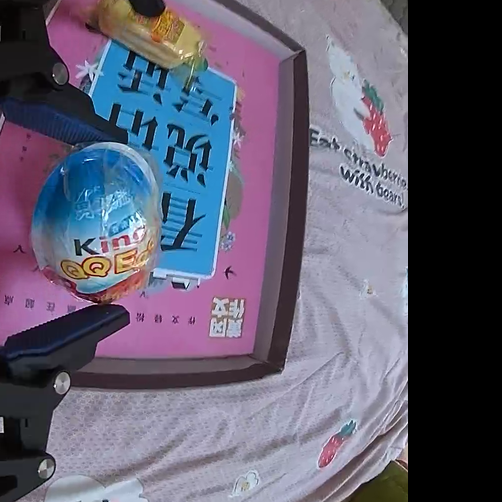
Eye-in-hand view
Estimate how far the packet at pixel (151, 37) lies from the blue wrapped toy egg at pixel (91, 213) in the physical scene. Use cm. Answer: 15.1 centimetres
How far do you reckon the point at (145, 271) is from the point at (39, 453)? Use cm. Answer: 7.6 centimetres
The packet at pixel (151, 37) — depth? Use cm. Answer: 16.9 centimetres
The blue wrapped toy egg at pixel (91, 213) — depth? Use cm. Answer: 9.3 centimetres
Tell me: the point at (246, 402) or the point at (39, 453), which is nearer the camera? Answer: the point at (39, 453)
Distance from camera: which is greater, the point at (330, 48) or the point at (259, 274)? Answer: the point at (330, 48)
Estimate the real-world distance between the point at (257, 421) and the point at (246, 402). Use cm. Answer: 2.9 centimetres
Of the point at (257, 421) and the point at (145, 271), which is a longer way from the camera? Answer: the point at (257, 421)
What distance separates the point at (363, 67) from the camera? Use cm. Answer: 36.1 centimetres
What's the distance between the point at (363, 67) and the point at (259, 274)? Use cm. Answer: 37.1 centimetres
